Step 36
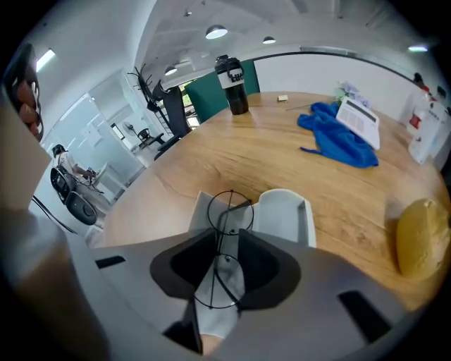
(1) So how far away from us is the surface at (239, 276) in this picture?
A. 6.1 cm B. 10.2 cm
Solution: B
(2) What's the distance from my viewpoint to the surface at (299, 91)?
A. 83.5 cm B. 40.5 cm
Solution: B
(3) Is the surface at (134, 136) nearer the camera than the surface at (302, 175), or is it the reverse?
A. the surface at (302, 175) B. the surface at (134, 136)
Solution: A
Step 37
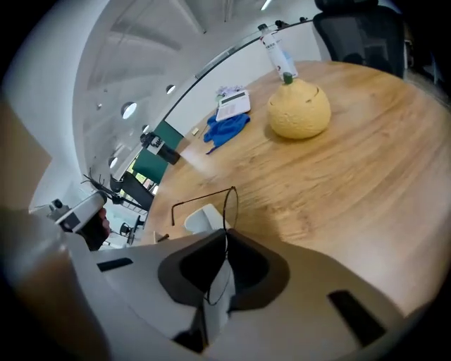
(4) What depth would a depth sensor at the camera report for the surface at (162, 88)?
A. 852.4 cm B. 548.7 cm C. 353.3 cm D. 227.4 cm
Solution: C
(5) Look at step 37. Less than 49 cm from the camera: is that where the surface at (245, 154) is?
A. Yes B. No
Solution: A
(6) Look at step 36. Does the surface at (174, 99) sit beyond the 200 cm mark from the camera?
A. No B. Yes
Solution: A
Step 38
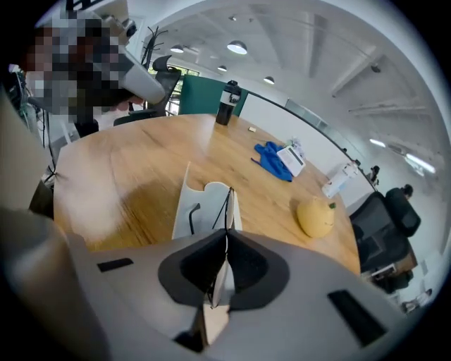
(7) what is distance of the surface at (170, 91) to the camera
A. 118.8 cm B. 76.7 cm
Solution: B
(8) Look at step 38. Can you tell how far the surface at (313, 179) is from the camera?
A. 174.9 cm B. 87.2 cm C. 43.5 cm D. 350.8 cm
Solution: C
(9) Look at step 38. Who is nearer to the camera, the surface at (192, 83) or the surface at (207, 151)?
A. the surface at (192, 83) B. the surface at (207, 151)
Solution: B
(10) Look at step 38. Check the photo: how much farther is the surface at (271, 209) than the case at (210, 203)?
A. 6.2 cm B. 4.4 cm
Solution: B
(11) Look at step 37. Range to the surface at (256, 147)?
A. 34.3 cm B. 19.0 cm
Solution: B
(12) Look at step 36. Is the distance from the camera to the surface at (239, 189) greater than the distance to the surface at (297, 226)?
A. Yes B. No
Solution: A
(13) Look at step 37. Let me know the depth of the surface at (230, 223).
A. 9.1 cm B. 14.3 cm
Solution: B
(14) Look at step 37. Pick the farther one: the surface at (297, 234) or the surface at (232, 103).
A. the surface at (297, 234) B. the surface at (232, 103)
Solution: B
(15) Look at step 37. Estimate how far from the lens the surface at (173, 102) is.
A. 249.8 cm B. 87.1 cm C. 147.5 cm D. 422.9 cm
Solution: D
